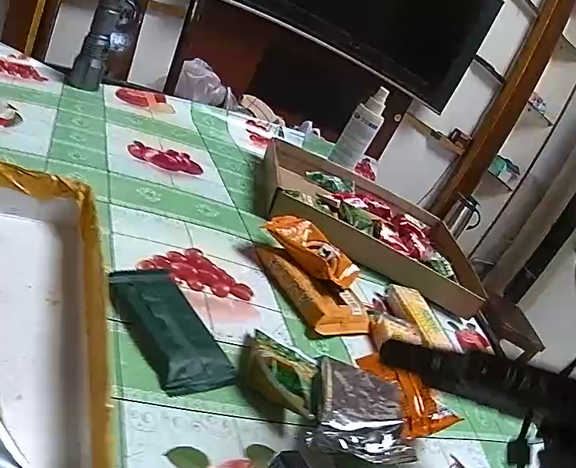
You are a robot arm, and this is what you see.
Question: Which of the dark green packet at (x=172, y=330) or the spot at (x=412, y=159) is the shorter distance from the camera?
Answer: The dark green packet at (x=172, y=330)

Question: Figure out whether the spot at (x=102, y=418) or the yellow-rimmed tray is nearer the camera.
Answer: The spot at (x=102, y=418)

